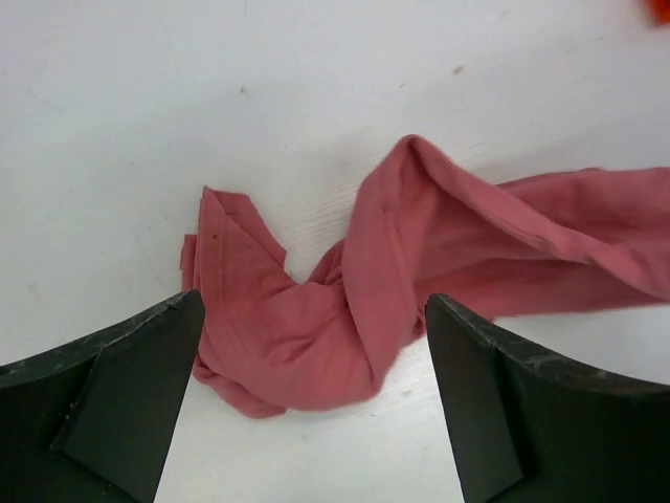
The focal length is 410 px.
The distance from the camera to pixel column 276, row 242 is 36.5 centimetres.
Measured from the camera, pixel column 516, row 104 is 37.3 centimetres away.
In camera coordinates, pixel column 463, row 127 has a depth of 37.2 centimetres.
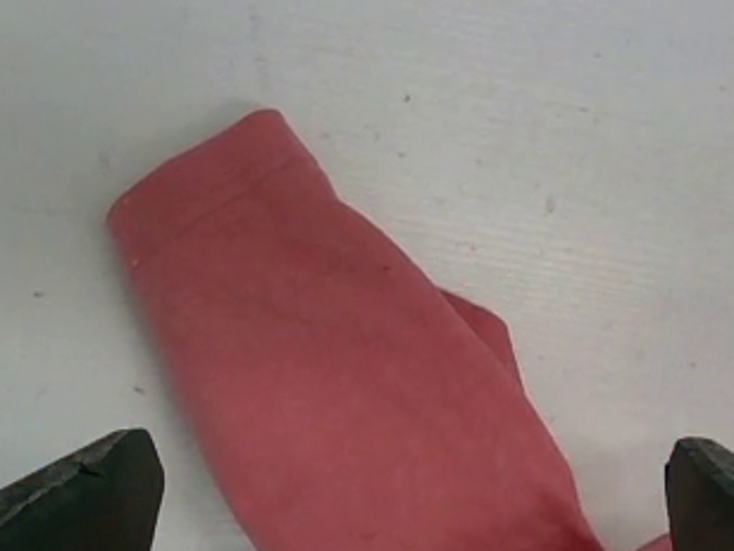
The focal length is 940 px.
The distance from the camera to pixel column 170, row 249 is 32.1 centimetres.
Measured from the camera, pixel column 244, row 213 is 32.4 centimetres away.
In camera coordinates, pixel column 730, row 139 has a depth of 38.5 centimetres.
